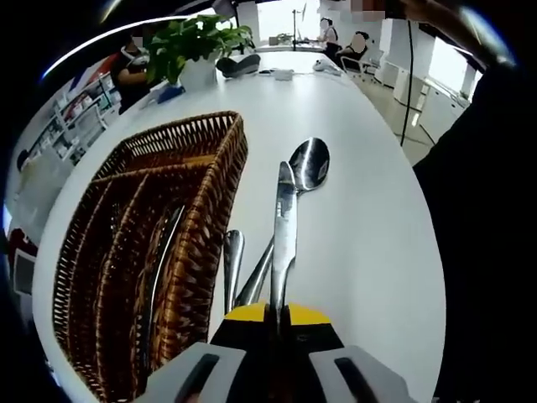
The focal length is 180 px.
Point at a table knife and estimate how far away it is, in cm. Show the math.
Position in the image: (283, 227)
Edges: (273, 247), (295, 249)
Size in the image = √((295 - 273)² + (249 - 247)²) = 22 px
Physical size ≈ 1.8 cm
Depth = focal length · physical size / size in the image = 180 · 1.8 / 22 = 14.7 cm
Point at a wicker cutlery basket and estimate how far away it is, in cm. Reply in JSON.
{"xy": [201, 227], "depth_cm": 11.4}
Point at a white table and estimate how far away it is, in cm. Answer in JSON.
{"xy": [362, 219], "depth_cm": 15.8}
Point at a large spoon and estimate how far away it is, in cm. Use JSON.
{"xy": [306, 164], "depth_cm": 17.3}
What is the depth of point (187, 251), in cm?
9.7
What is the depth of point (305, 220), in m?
0.16
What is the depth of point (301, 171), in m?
0.17
